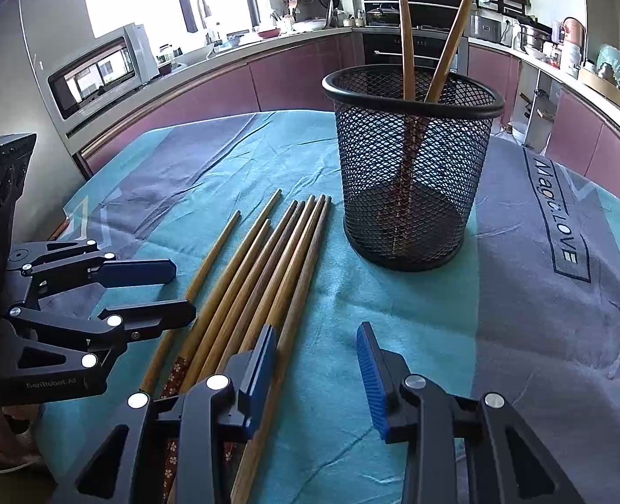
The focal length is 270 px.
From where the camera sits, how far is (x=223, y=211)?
0.695ft

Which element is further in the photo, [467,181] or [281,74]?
[281,74]

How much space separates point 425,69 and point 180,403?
0.669 feet

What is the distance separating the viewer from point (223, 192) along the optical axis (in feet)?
0.76

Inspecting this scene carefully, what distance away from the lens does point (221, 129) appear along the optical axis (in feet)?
1.07

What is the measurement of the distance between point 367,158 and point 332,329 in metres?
0.08

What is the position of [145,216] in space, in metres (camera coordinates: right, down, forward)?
(-0.162, -0.037, 0.231)

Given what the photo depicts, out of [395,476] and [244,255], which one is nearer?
[395,476]

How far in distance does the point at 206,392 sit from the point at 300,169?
0.665 feet

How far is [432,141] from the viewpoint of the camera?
0.09 m

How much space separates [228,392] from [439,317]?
0.11 m

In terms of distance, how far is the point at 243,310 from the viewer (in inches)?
5.63

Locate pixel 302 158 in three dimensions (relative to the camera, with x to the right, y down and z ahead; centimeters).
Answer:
(-0.7, -9.0, 24.8)

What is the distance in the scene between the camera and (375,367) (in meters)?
0.09

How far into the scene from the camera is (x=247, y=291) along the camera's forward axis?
0.15 metres

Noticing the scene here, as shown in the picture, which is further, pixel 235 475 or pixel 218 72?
pixel 218 72

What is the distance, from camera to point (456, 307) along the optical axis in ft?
0.42
